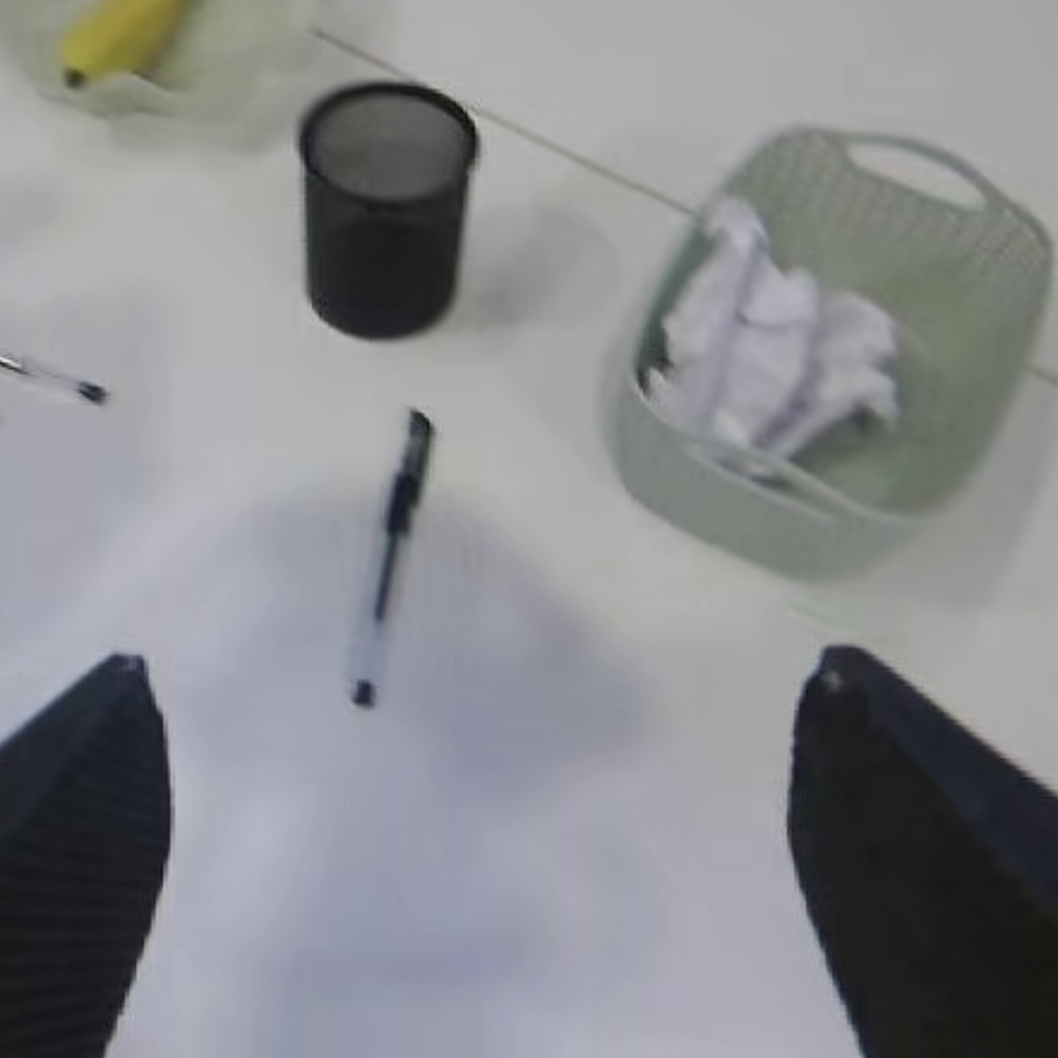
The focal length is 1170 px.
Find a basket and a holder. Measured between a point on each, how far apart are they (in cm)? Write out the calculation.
Basket: at (963, 267), depth: about 57.8 cm
Holder: at (387, 207), depth: about 51.3 cm
Difference in the image plane: about 27.6 cm
Depth difference = 57.8 - 51.3 = 6.5 cm
Distance = sqrt(difference in the image plane^2 + depth difference^2) = sqrt(27.6^2 + 6.5^2) = 28.4 cm
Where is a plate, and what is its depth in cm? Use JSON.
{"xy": [255, 25], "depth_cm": 72.8}
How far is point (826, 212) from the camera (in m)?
0.601
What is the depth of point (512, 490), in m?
0.553
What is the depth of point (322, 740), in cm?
48.0
